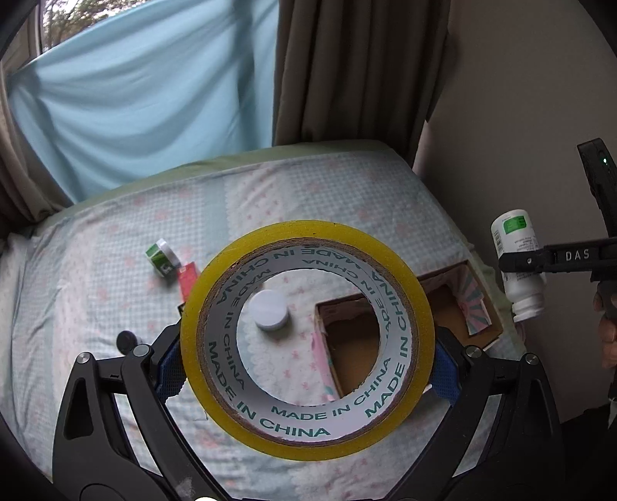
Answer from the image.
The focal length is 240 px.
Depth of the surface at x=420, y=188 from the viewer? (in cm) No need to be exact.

I'd say 66 centimetres.

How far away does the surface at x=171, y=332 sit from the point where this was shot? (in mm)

I'd say 82 millimetres.

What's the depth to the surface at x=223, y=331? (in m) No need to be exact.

Somewhere near 0.09 metres.

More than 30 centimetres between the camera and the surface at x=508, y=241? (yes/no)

no

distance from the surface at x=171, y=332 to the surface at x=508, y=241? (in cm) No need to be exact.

roughly 26 centimetres

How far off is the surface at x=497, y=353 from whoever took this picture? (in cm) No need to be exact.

The camera is 36 centimetres from the surface at x=497, y=353.

